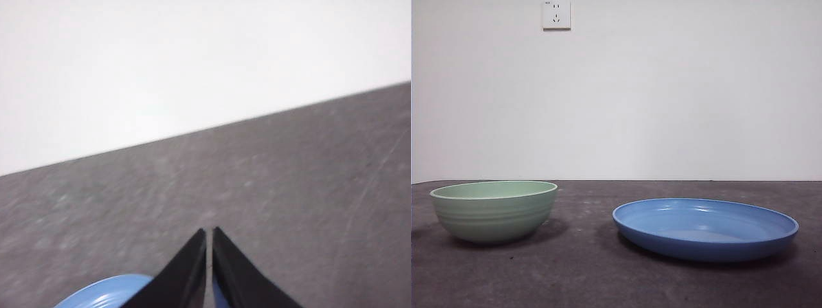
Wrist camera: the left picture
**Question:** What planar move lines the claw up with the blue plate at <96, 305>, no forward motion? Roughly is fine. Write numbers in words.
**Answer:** left by one hundred thirty-five millimetres, down by two hundred twenty-five millimetres

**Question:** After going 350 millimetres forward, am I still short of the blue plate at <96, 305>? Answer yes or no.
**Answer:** no

